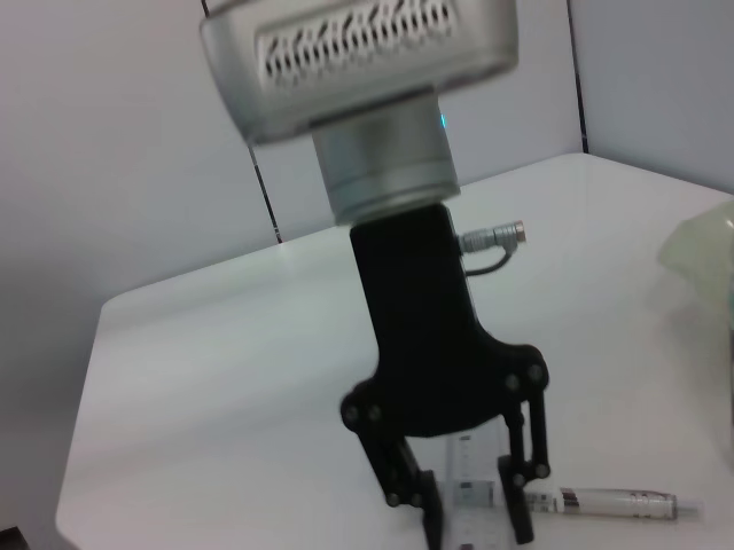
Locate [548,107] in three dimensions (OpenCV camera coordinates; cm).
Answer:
(21.3, -20.7, 85.5)

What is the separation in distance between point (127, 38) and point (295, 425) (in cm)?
46.1

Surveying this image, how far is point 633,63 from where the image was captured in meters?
0.74

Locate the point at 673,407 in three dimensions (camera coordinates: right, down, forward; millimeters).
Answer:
(168, 74, 394)

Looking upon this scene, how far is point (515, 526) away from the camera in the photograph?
0.32m

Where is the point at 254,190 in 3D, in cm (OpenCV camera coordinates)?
(-13.9, -9.9, 80.0)

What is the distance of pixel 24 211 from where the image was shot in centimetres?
72.9

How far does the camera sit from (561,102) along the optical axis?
2.813 feet

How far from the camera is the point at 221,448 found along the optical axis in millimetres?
459

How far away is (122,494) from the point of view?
438 millimetres

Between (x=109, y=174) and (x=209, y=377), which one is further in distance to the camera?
(x=109, y=174)

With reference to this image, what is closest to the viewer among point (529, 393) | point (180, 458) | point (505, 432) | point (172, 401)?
point (529, 393)

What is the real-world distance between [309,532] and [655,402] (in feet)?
0.68

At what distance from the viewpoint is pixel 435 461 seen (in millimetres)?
398

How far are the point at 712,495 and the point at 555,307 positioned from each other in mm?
217

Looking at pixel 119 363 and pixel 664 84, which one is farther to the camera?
pixel 664 84

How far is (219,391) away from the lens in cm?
53.1

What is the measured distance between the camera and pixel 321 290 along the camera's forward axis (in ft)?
2.19

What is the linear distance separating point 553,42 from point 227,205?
1.404 feet

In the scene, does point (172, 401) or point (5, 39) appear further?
point (5, 39)

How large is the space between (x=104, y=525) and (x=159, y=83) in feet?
1.56

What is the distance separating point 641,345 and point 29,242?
0.61 m

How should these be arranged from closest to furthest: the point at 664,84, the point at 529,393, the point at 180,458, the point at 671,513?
the point at 529,393 < the point at 671,513 < the point at 180,458 < the point at 664,84
